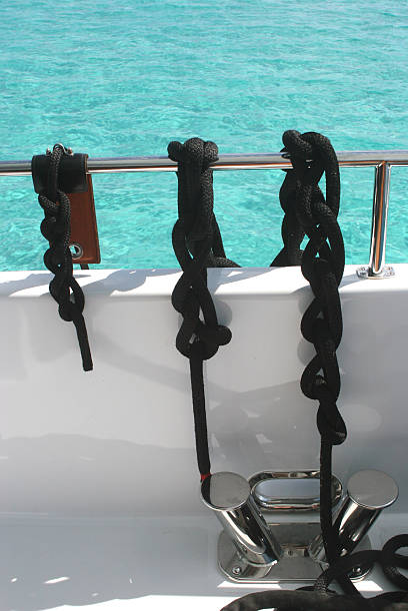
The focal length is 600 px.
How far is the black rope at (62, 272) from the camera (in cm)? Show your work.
Edges: (61, 144), (83, 369)
Physical size ≈ 33.6 cm
Size in pixels = √((83 − 61)² + (369 − 144)²) = 226 px
Depth = focal length × physical size / size in pixels = 600 × 33.6 / 226 = 89.2 cm
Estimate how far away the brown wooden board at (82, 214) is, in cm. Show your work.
Edges: (88, 173), (97, 263)
Physical size ≈ 15.1 cm
Size in pixels = √((97 − 88)² + (263 − 173)²) = 90 px
Depth = focal length × physical size / size in pixels = 600 × 15.1 / 90 = 100.7 cm
